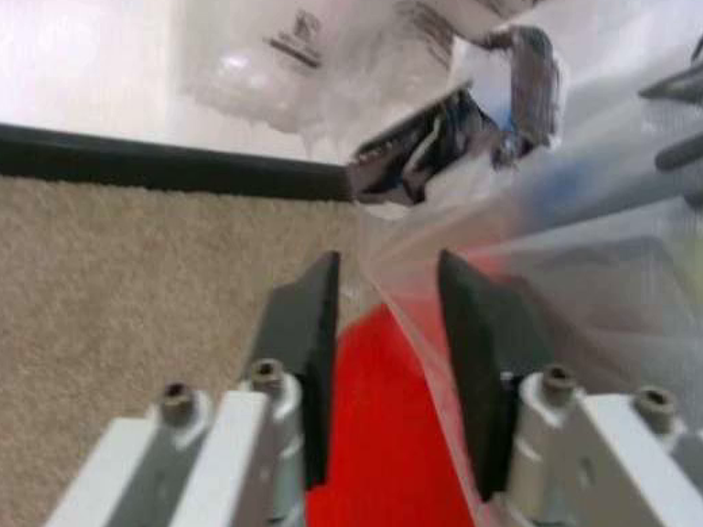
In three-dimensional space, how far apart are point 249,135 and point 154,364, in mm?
About 199 millimetres apart.
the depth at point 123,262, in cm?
Roughly 44.6 centimetres.
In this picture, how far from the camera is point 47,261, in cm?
Approximately 41.5 centimetres.
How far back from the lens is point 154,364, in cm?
Point 154,364 sits about 42.5 centimetres away.
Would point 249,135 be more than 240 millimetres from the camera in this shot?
Yes.
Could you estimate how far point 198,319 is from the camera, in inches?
Maybe 18.1 inches.
